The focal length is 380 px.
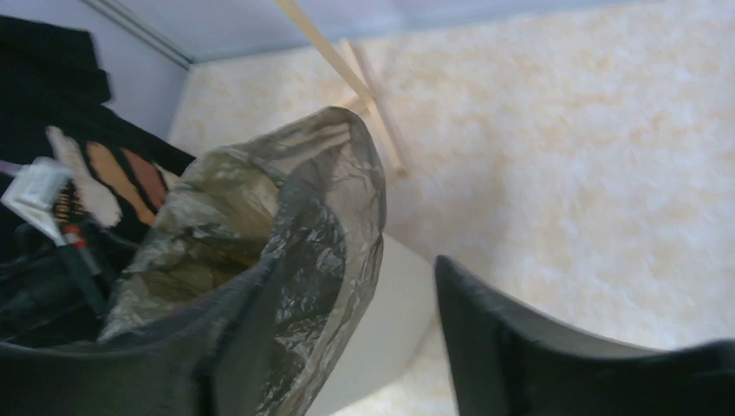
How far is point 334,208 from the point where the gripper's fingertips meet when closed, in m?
0.067

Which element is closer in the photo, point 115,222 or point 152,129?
point 115,222

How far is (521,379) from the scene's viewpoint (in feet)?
0.227

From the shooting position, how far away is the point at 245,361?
10.3 cm

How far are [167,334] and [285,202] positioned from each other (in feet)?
0.435

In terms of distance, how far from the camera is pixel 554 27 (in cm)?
49.4

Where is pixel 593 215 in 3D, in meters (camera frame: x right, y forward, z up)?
(0.252, 0.416, -0.005)

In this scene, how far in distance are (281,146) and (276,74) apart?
48.6 centimetres

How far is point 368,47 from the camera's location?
24.95 inches

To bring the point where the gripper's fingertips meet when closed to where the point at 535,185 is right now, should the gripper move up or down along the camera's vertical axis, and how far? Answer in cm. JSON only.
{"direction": "up", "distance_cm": 5.1}

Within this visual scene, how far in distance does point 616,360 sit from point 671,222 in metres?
0.442

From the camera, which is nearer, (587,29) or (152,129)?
(587,29)

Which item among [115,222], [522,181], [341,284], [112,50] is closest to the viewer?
[341,284]

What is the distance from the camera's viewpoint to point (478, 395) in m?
0.095

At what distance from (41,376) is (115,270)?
36.3 centimetres

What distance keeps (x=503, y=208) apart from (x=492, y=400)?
0.405m

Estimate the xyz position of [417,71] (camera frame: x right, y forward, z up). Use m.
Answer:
(0.076, 0.574, 0.213)

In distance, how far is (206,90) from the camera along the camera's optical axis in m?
0.816

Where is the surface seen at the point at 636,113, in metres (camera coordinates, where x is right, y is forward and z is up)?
(0.307, 0.423, 0.111)

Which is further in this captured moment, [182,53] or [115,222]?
[182,53]

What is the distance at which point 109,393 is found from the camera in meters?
0.051

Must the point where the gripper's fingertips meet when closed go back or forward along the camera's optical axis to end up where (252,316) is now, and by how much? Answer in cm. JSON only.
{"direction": "back", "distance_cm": 4.2}

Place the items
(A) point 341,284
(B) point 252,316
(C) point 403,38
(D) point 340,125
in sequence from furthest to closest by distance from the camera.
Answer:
1. (C) point 403,38
2. (D) point 340,125
3. (A) point 341,284
4. (B) point 252,316

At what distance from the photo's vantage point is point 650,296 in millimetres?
374

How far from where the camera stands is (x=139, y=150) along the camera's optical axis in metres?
0.654

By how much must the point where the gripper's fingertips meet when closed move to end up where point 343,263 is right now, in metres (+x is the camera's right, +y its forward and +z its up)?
(-0.010, 0.060, -0.009)

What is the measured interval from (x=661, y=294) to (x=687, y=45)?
28.2 cm
